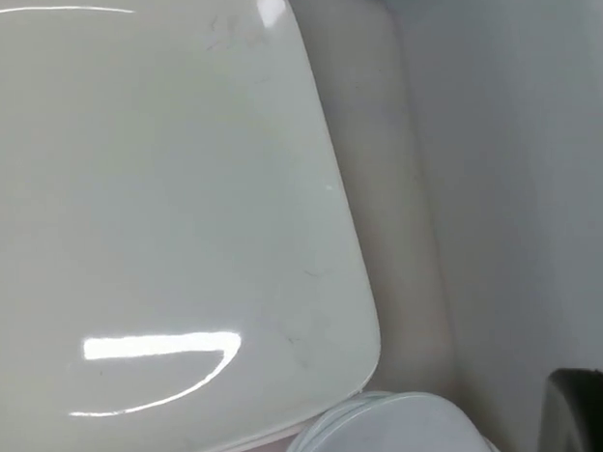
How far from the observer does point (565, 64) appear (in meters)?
0.415

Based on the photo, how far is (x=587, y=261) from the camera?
1.321 ft

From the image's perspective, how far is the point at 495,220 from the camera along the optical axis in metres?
0.455

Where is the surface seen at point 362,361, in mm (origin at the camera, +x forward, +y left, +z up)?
(418, -29, -65)

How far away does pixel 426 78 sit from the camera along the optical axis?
0.504 m

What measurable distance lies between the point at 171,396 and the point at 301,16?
0.234m

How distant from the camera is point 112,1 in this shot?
1.428ft

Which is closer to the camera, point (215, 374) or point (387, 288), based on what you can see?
point (215, 374)

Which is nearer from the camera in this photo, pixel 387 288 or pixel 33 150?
pixel 33 150

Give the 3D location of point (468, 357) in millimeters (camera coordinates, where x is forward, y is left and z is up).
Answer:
(471, -89, -71)

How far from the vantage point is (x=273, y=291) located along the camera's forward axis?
1.413 feet

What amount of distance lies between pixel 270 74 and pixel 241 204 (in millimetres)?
72

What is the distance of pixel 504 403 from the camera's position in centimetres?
44.7

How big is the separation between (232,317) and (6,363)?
0.107 meters

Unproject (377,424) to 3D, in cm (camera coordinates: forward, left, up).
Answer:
(39.1, -3.4, -8.8)

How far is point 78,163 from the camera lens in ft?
1.344

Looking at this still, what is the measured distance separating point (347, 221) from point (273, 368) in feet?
0.290

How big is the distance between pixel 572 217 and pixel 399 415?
0.122m

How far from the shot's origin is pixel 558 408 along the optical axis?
0.369ft

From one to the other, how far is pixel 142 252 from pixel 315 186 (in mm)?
97
